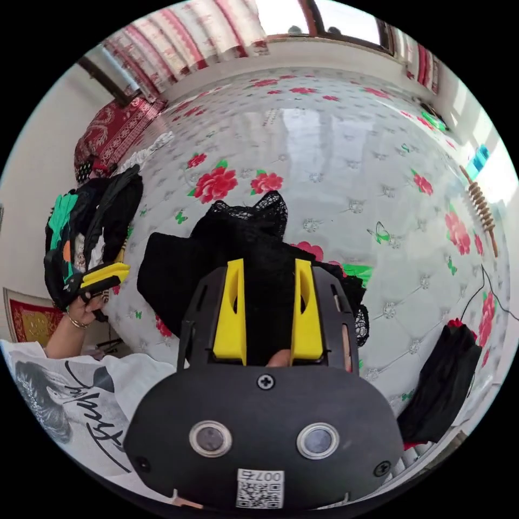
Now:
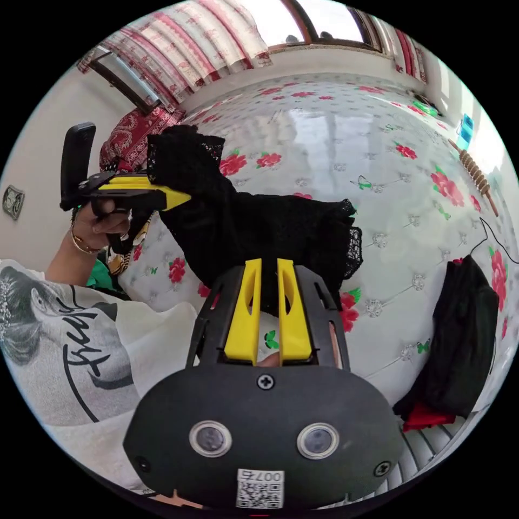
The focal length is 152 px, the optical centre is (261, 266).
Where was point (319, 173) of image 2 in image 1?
[332, 214]
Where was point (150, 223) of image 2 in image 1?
[125, 250]
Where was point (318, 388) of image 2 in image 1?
on the gripper
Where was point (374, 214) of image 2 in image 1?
[388, 279]
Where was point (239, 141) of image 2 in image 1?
[227, 148]
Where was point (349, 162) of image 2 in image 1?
[367, 200]
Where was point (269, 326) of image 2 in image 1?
hidden
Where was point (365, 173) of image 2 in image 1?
[384, 219]
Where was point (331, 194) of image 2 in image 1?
[346, 249]
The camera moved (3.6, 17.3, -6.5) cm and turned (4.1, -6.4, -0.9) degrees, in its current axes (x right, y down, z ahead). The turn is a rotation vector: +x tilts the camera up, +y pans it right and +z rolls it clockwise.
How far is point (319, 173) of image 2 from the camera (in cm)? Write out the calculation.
Same point in image 1: (332, 214)
Lens distortion: too large to triangulate
Depth ~ 37.6 cm
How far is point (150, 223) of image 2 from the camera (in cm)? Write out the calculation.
Same point in image 1: (125, 250)
Lens distortion: too large to triangulate
Depth ~ 62.0 cm
